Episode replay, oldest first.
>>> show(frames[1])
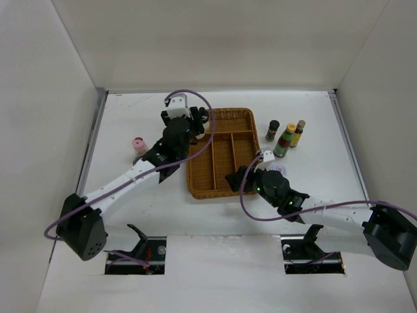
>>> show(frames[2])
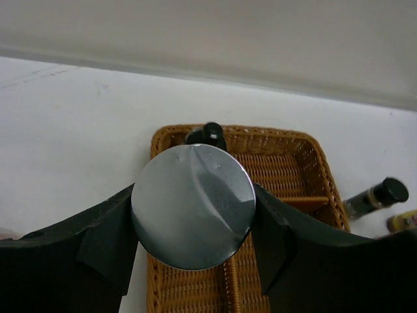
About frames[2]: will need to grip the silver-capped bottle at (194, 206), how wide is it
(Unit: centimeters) 5.6
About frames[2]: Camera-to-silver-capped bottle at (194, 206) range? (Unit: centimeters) 11.4
